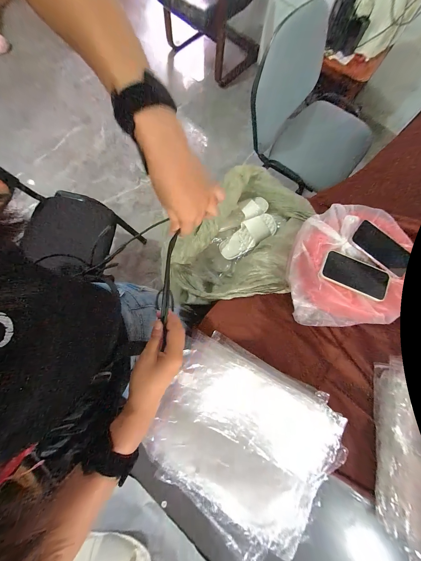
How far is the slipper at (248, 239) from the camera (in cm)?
75.8
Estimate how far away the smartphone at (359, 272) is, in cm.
48.5
